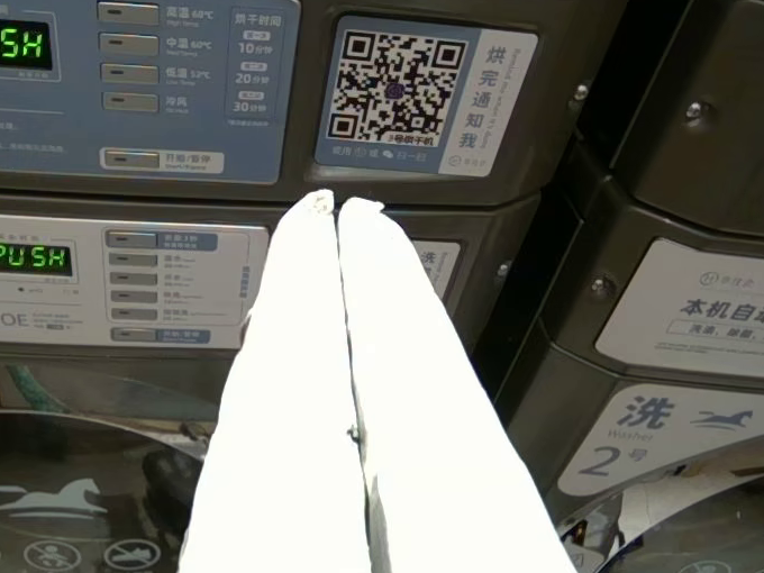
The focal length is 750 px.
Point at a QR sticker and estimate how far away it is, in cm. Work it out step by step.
Position in the image: (399, 70)
Opposite edges: (336, 81), (453, 96)
Size in pixels = √((453 - 336)² + (96 - 81)²) = 118 px
True size ≈ 6.2 cm
Depth = focal length · true size / size in pixels = 750 · 6.2 / 118 = 39.4 cm
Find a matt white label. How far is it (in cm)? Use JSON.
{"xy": [724, 315], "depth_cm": 49.2}
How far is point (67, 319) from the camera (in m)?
0.47
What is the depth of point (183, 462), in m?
0.61
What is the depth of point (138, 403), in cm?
54.4
